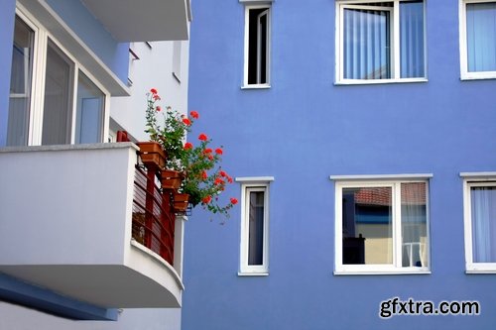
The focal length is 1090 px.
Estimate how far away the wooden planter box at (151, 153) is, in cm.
1069.5
